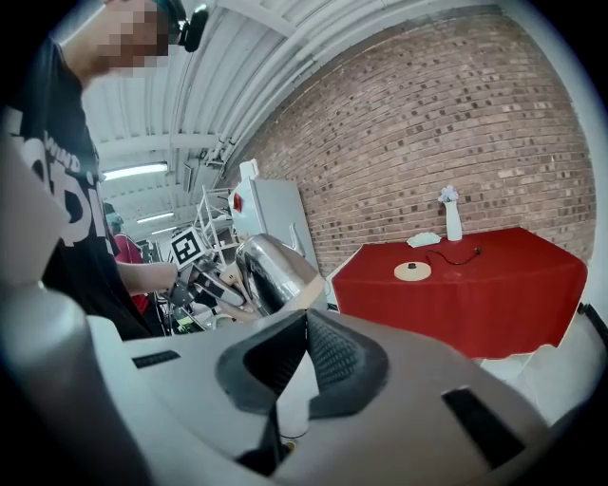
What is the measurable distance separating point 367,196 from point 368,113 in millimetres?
684

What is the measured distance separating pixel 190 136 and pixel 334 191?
2.420 metres

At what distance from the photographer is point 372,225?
110.8cm

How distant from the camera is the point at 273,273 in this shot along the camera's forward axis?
0.837 feet

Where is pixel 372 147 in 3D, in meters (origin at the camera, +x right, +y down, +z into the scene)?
(0.513, -0.701, 0.933)

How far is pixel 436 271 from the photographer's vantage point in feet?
1.514

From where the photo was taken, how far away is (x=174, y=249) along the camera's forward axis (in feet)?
0.735

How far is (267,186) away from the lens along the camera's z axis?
117.0 centimetres

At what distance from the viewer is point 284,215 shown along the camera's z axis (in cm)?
127.8

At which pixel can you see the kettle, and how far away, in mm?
(270, 270), 258 mm

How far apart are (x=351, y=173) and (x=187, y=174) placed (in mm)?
3138

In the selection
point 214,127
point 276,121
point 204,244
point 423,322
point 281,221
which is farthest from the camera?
point 214,127

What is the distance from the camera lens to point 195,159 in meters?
2.218

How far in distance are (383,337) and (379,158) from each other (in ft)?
3.938

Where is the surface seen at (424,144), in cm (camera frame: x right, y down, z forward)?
(79.6, -63.5, 69.6)

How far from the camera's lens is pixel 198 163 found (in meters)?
2.267

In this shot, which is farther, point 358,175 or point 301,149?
point 301,149

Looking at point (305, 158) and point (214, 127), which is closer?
point (305, 158)

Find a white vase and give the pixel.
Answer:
[452,219]
